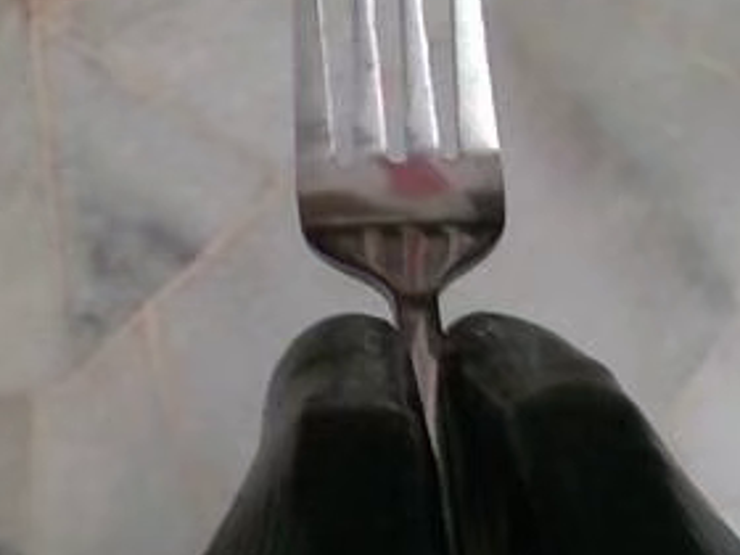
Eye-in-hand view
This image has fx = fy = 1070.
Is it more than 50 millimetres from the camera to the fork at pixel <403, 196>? yes
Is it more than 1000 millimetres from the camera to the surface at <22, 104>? no
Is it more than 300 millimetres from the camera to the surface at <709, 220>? yes
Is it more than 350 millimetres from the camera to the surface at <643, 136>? yes
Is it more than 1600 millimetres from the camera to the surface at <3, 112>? no
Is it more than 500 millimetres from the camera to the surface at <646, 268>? yes
